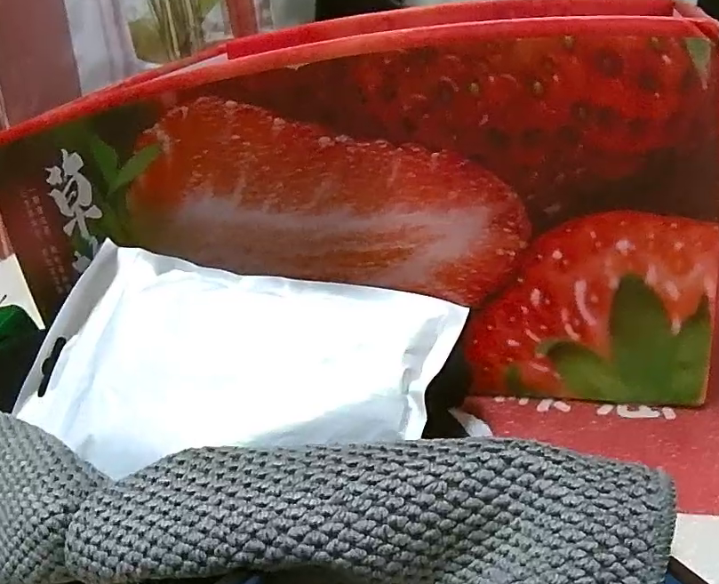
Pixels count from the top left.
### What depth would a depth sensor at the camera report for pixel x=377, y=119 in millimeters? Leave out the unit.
199

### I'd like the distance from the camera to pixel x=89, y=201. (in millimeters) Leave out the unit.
260

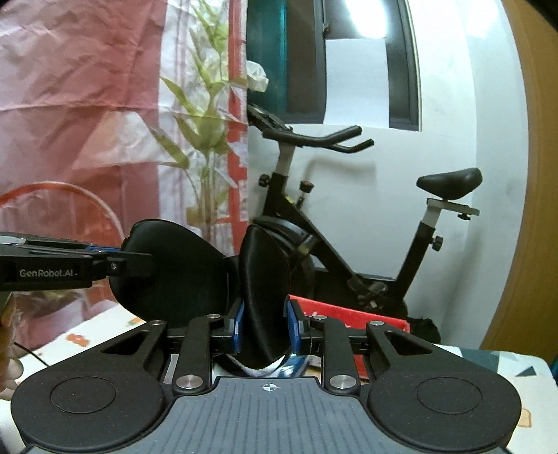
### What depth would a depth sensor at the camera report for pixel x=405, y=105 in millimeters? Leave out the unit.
1014

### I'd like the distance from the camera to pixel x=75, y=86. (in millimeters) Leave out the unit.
328

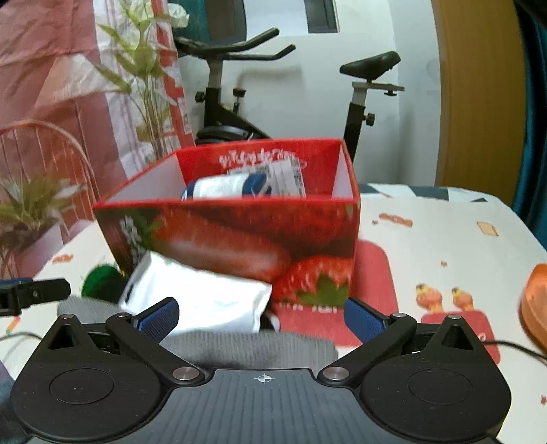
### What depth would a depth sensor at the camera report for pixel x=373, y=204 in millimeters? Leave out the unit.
441

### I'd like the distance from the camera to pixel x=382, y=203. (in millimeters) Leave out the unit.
442

